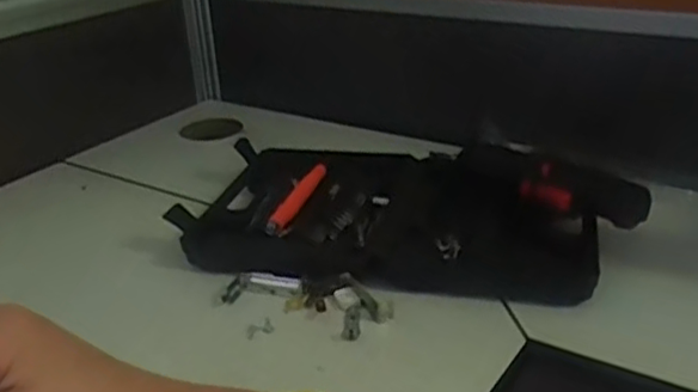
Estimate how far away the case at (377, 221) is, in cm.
65.0
